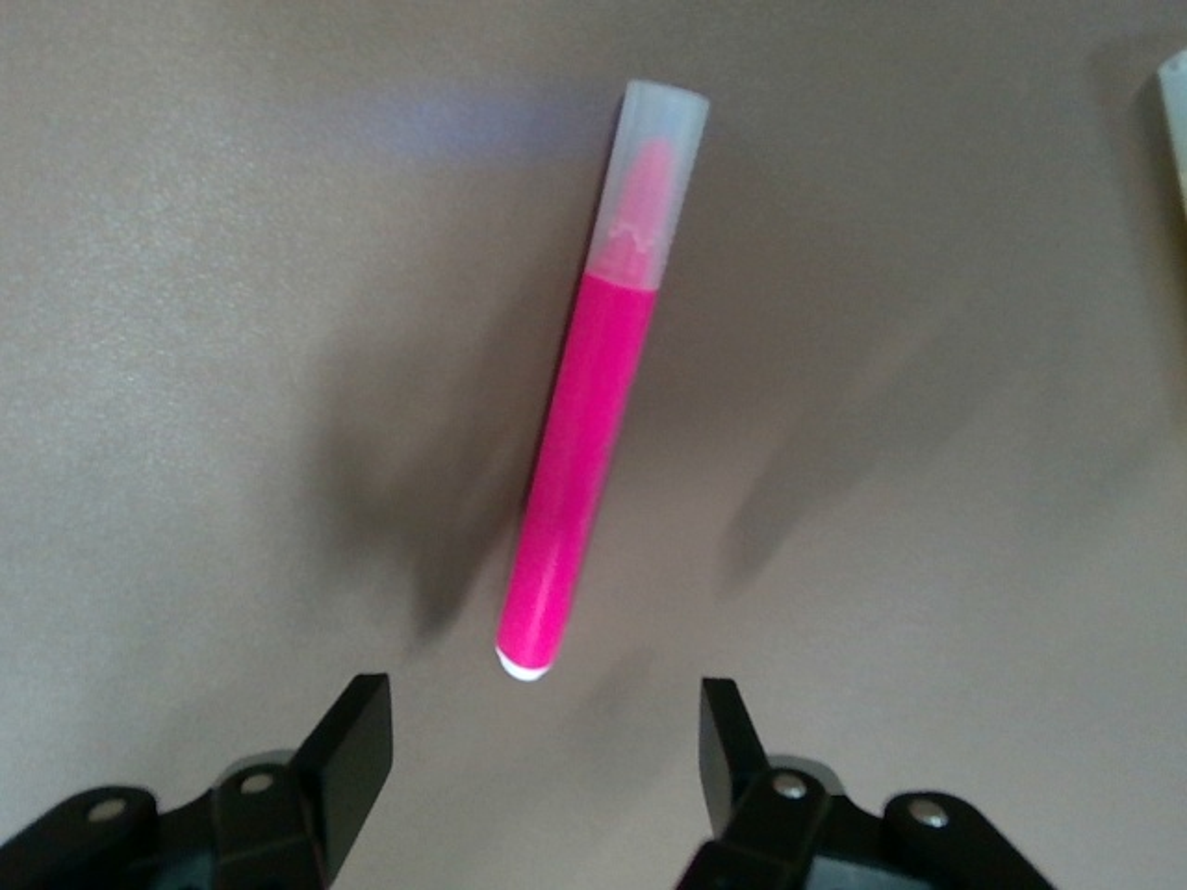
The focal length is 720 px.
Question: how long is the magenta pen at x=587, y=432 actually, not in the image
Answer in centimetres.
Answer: 13.5 cm

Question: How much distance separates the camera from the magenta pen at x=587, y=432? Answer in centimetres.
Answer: 15.2 cm

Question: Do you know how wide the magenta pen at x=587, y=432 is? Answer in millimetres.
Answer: 16 mm

